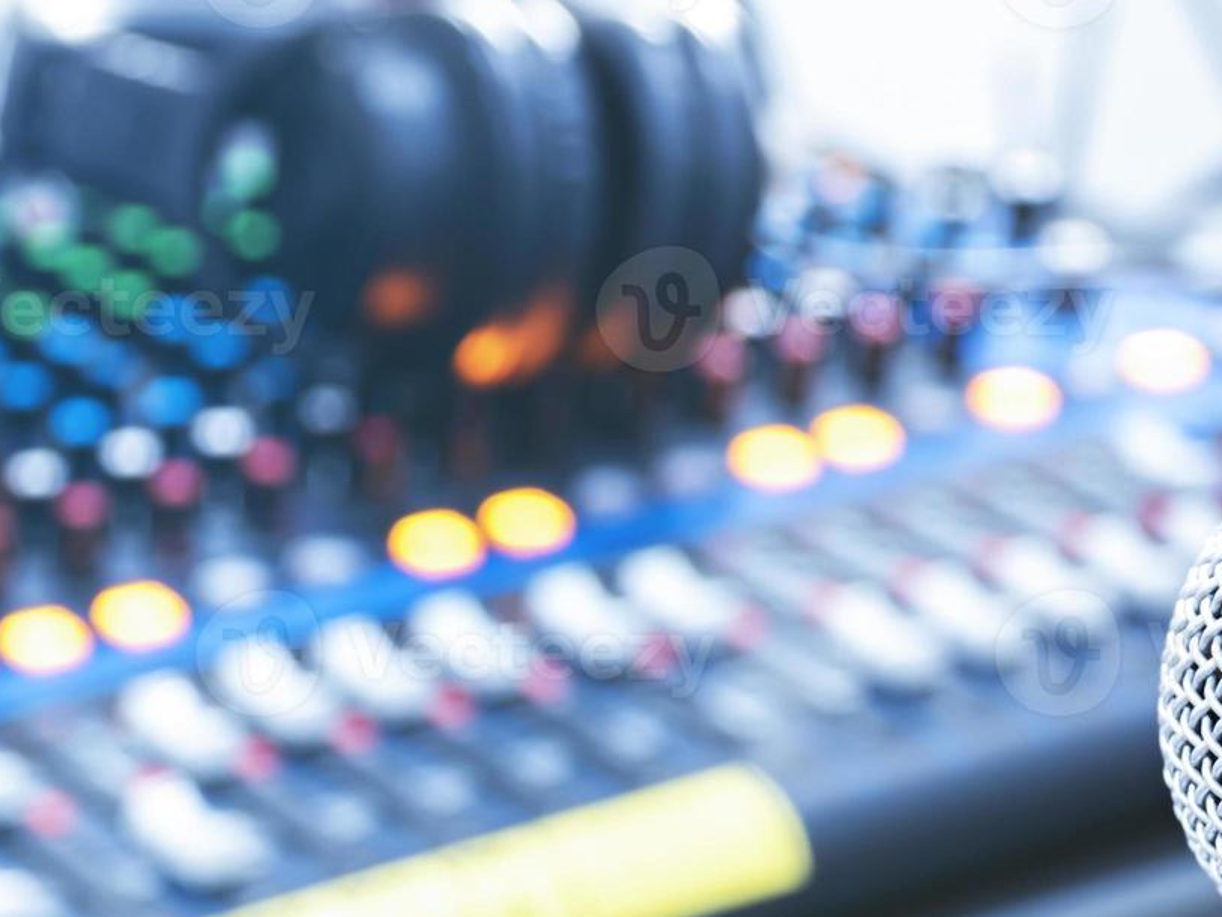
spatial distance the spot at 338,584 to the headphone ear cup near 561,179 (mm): 118
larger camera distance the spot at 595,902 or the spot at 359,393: spot at 359,393
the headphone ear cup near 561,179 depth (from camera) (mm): 1012
